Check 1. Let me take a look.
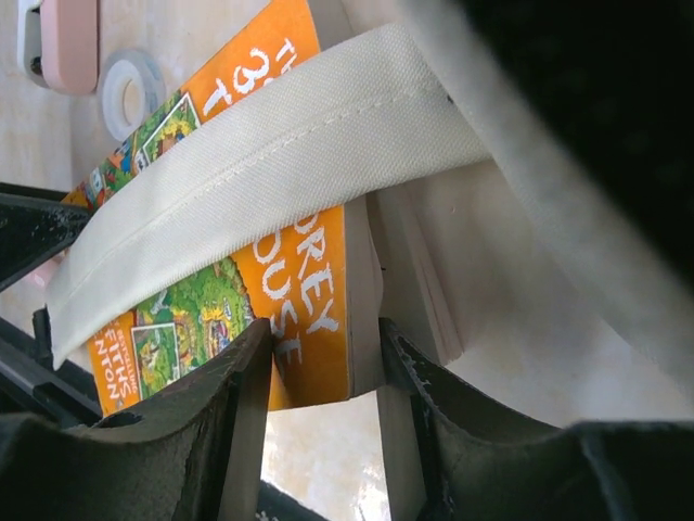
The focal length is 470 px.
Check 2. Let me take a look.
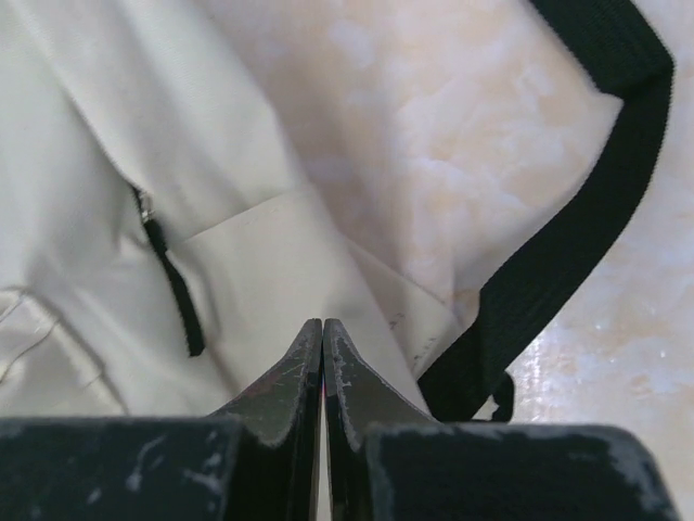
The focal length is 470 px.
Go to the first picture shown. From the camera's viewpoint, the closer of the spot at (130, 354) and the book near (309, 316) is the book near (309, 316).
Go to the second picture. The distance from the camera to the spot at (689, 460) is 18 centimeters.
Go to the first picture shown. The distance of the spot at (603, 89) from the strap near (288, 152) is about 8 centimeters.
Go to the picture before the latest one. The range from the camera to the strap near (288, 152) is 13 centimeters.
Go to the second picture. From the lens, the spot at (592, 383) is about 19 centimeters away.
